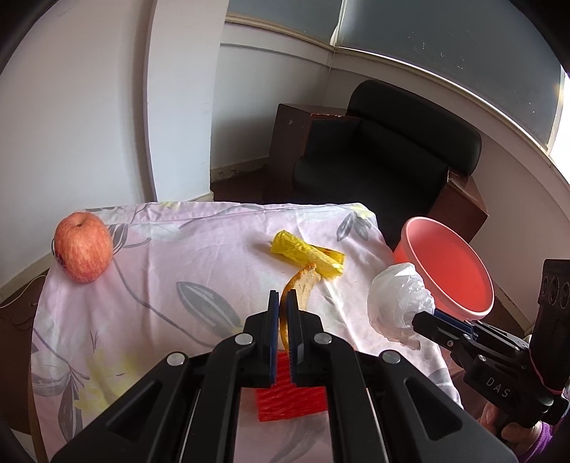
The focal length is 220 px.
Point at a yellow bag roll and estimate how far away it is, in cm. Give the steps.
Location: (329, 261)
Edges: (273, 241), (343, 269)
Apparent size = sqrt((343 - 273)^2 + (269 - 241)^2) = 75 px
Actual size: about 9.1 cm
Depth = focal length * actual size / apparent size = 220 * 9.1 / 75 = 26.7 cm
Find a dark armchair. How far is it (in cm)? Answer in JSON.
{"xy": [396, 153], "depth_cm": 95.6}
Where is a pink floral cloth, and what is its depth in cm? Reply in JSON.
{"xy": [191, 269], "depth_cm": 23.8}
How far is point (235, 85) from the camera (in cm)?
93.0
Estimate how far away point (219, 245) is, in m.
0.269
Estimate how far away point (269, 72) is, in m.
0.988
